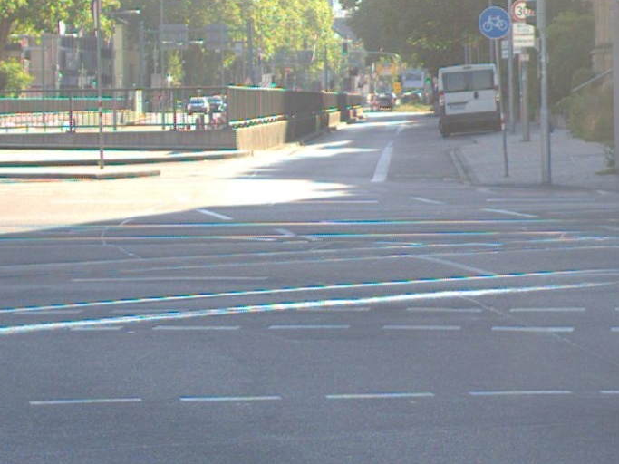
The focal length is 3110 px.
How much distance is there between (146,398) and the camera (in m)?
15.1

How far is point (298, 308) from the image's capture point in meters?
20.8

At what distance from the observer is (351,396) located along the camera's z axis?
49.7ft

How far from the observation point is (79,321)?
1998 centimetres

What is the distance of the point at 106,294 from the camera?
22.6 metres

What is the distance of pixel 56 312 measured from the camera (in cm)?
2086

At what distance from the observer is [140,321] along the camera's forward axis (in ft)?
65.7
